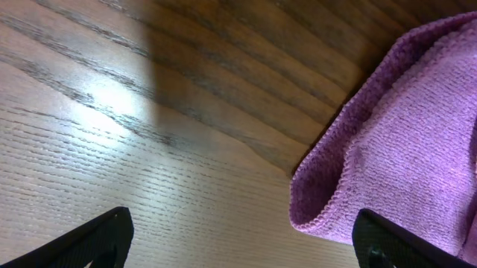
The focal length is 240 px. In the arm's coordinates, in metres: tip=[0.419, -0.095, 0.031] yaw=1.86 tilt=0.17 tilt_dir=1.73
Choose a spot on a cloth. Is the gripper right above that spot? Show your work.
Cloth: at (388, 164)
Going straight down, the gripper lands at: (225, 163)
Offset right in the image ≈ 0.082 m
Offset up in the image ≈ 0.004 m
Image right, in the arm's axes = (cos(yaw), sin(yaw)) = (cos(1.86), sin(1.86)) = (-0.285, 0.958)
Image up, in the arm's axes = (-sin(yaw), cos(yaw)) = (-0.958, -0.285)
Move = offset right × image right + offset up × image up = 0.082 × (-0.285, 0.958) + 0.004 × (-0.958, -0.285) = (-0.027, 0.077) m
New position = tip + move = (0.419, -0.095) + (-0.027, 0.077) = (0.392, -0.018) m
Length of the move = √((-0.027)² + 0.077²) = 0.082 m
Lined up (within 0.02 m)? 0.082 ≥ 0.02, so no
